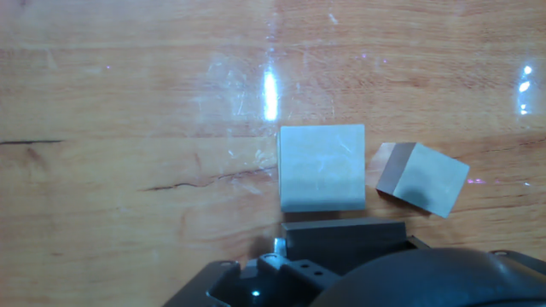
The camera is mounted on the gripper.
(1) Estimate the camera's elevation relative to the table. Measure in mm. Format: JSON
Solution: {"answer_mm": 438}
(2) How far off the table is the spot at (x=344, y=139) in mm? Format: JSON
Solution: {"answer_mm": 179}
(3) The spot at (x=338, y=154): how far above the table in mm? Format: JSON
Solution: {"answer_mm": 178}
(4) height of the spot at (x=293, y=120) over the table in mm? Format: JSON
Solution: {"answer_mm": 0}
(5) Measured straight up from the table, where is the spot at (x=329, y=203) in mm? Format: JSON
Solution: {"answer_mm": 177}
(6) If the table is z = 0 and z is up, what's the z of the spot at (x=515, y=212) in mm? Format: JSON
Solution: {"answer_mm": 0}
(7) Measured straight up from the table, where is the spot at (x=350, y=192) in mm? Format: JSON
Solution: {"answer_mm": 178}
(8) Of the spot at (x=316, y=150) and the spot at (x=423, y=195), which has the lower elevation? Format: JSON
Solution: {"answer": "spot at (x=423, y=195)"}
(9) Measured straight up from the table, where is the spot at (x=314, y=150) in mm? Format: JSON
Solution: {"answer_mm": 178}
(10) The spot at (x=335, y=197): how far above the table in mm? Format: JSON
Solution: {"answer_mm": 177}
